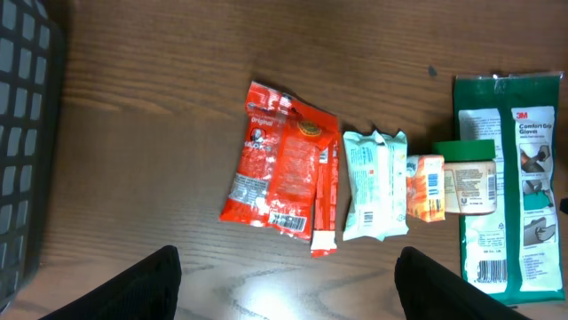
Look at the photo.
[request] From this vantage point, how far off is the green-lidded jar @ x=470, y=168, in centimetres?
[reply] 31.7 centimetres
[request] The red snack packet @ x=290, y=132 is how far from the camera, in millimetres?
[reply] 322 millimetres
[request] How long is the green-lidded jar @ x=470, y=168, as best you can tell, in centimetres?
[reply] 8.2 centimetres
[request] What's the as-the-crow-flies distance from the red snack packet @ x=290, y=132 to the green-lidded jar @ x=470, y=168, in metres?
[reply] 0.204 metres
